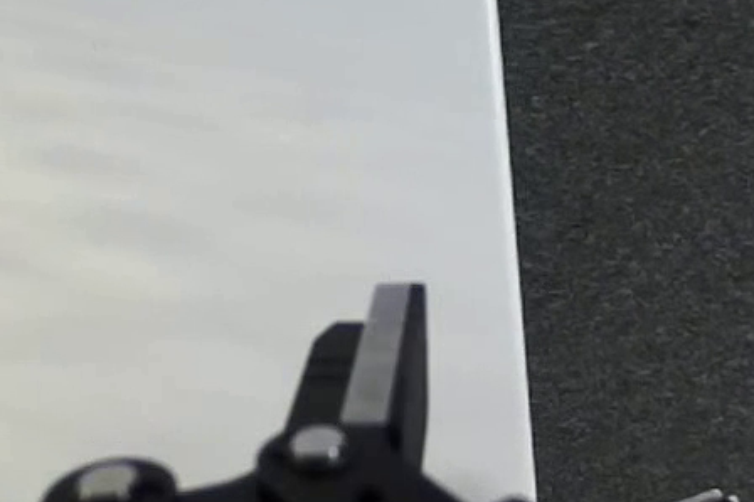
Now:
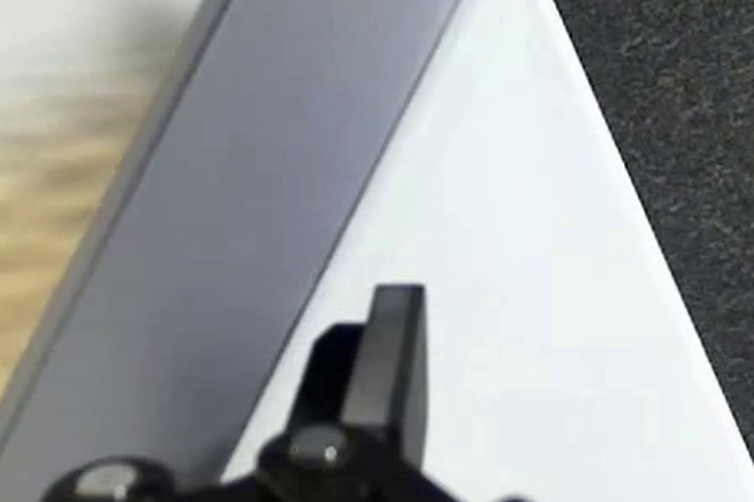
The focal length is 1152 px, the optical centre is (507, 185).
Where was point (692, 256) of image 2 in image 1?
hidden
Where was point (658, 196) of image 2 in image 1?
hidden
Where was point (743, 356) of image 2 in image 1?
hidden
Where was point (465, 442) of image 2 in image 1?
out of view
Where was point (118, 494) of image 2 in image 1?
on the gripper
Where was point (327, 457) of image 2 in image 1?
on the gripper
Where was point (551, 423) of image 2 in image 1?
out of view
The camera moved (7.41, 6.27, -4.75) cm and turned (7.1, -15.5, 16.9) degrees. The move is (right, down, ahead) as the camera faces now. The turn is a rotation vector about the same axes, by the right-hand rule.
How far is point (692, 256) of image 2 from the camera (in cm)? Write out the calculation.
Match in image 1: hidden, so can't triangulate
Depth by eye: about 138.7 cm
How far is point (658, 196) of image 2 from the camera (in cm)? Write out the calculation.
Match in image 1: hidden, so can't triangulate
Depth by eye: about 138.0 cm
